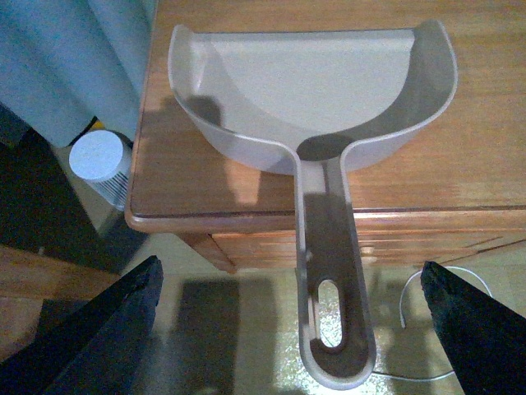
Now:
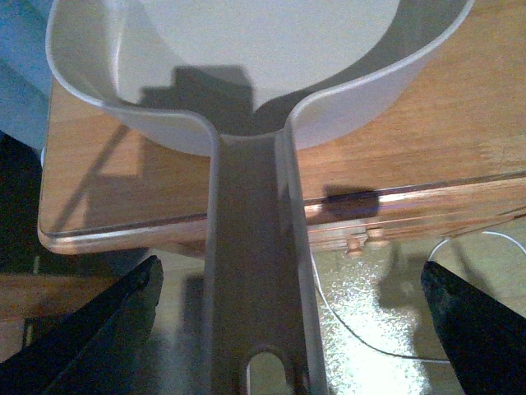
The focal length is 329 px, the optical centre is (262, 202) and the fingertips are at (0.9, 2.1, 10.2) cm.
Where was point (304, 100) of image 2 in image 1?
[351, 144]
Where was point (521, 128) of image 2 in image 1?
[479, 178]
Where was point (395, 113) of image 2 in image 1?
[397, 157]
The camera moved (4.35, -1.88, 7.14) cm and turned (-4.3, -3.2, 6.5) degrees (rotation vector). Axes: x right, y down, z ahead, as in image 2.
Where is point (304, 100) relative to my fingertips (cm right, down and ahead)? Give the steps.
Same point in image 1: (351, 144)
Lens distortion: small
With the camera's turn undone = (351, 144) rotated by (4.3, 3.2, -6.5) degrees = (364, 106)
Disparity in x = 364 − 304 = 60 px
Pixels from centre = 364 − 262 = 102 px
Depth = (focal length × move right − pixels from centre × move ahead) / disparity = (329 × 4.35 − 102 × 7.14) / 60 = (1431.15 − 728.28) / 60 = 702.87 / 60 = 11.7 cm
Right of the camera = (x − centre x) × depth / focal length = (304 − 262) × 11.7 / 329 = 1.5 cm
Down from the camera = (y − centre y) × depth / focal length = (100 − 202) × 11.7 / 329 = -3.6 cm
From the fingertips = (right, down, depth) − fingertips = (1.5, -3.6, 11.7) − (0.9, 2.1, 10.2) = (0.6, -5.7, 1.5) cm
Between the fingers? no
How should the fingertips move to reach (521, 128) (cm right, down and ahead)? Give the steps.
Same point in image 1: (479, 178)
Lens distortion: small, but the point shifts too little to triangulate reliably
Depth ≈ 17.7 cm
Right of the camera ≈ 14.1 cm
Down from the camera ≈ -4.0 cm
From the fingertips = (right, down, depth) − fingertips = (14.1, -4.0, 17.7) − (0.9, 2.1, 10.2) = (13.2, -6.1, 7.5) cm
Between the fingers? no
